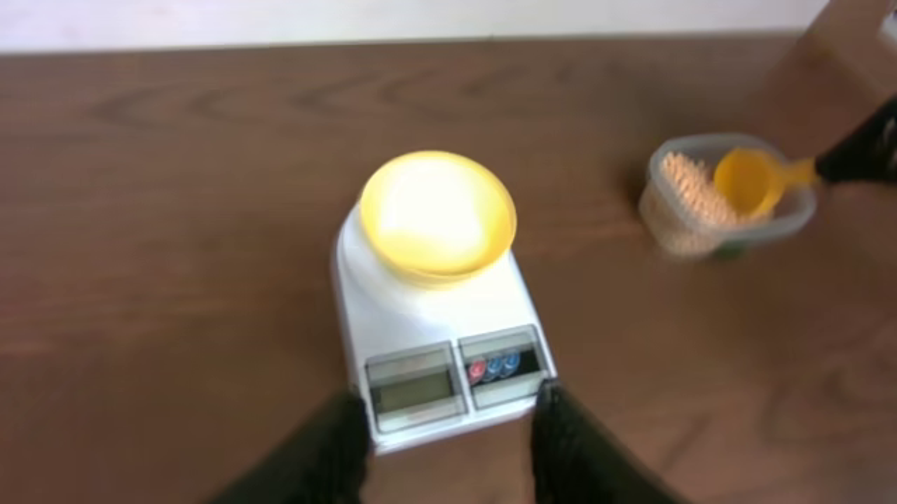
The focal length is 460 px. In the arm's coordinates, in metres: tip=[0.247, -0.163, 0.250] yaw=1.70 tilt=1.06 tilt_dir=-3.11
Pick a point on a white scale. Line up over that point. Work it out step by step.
White scale: at (450, 361)
Where the gripper would land: below the picture
Gap right in the picture ~ 0.044 m
Gap up in the picture ~ 0.102 m
Picture right, in the arm's axes = (cos(yaw), sin(yaw)) = (cos(1.70), sin(1.70)) = (-0.129, 0.992)
Picture up, in the arm's axes = (-sin(yaw), cos(yaw)) = (-0.992, -0.129)
Move = gap right * picture right + gap up * picture up = 0.044 * (-0.129, 0.992) + 0.102 * (-0.992, -0.129) = (-0.107, 0.030) m
New position = tip + move = (0.247, -0.163) + (-0.107, 0.030) = (0.140, -0.133) m
Length of the move = sqrt((-0.107)**2 + 0.030**2) = 0.111 m
Lined up before the move (within 0.02 m)? 0.111 >= 0.02, so no
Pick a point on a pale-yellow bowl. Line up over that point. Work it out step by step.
Pale-yellow bowl: at (435, 205)
Where the gripper would land: below the picture
Gap right in the picture ~ 0.022 m
Gap up in the picture ~ 0.230 m
Picture right, in the arm's axes = (cos(yaw), sin(yaw)) = (cos(1.70), sin(1.70)) = (-0.129, 0.992)
Picture up, in the arm's axes = (-sin(yaw), cos(yaw)) = (-0.992, -0.129)
Move = gap right * picture right + gap up * picture up = 0.022 * (-0.129, 0.992) + 0.230 * (-0.992, -0.129) = (-0.231, -0.008) m
New position = tip + move = (0.247, -0.163) + (-0.231, -0.008) = (0.016, -0.171) m
Length of the move = sqrt((-0.231)**2 + (-0.008)**2) = 0.231 m
Lined up before the move (within 0.02 m)? 0.231 >= 0.02, so no
